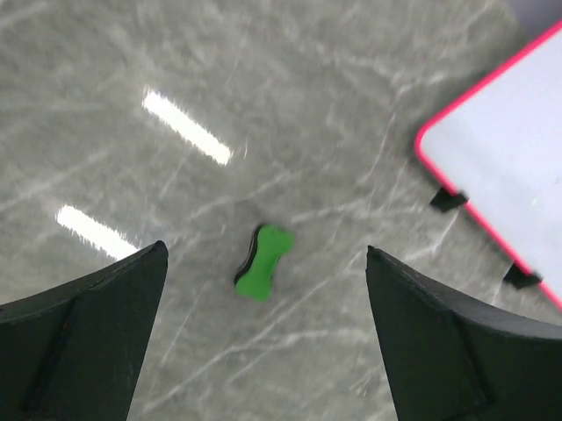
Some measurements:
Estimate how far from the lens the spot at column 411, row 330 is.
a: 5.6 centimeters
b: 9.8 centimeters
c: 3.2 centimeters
b
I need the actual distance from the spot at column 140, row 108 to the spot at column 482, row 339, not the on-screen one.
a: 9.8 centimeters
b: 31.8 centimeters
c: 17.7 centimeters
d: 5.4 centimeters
b
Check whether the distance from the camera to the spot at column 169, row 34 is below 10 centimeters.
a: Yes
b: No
b
